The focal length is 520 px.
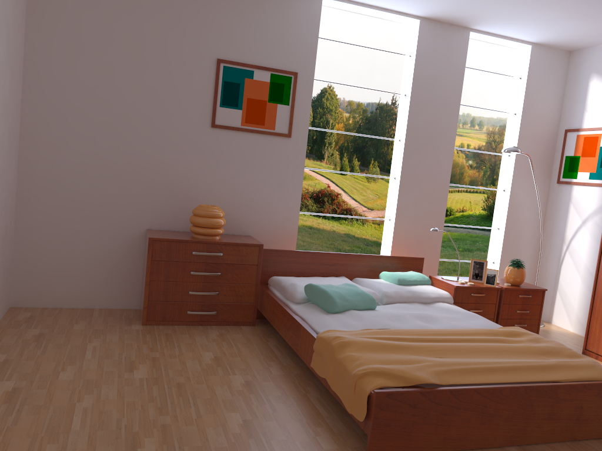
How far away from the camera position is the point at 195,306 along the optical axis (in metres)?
3.72

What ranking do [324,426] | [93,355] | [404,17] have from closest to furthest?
[324,426] < [93,355] < [404,17]

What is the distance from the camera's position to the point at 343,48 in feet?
21.1

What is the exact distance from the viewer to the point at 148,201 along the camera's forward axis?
3918mm

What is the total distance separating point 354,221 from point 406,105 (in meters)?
2.40

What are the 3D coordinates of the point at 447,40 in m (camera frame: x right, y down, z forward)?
(1.28, -1.61, 4.54)

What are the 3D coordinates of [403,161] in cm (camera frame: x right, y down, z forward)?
(90, -56, 456)

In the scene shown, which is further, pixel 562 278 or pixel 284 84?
pixel 562 278

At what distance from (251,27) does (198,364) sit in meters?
2.54

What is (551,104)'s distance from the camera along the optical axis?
4985mm

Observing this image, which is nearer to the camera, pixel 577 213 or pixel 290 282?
pixel 290 282

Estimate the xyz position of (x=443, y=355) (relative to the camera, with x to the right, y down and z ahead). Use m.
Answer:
(0.72, 0.66, 2.65)

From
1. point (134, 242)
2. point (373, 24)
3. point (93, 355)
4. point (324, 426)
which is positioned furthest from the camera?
point (373, 24)

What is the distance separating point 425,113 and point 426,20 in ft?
2.54

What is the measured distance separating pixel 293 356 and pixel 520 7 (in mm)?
3099

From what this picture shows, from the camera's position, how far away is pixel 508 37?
15.6ft

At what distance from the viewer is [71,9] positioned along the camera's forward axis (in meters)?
3.59

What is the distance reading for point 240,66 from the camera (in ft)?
13.1

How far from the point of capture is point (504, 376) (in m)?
2.48

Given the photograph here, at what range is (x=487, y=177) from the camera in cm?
678

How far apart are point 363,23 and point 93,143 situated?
4.01 meters

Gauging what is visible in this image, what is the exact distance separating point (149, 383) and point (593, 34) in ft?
14.5

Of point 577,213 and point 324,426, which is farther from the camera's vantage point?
point 577,213
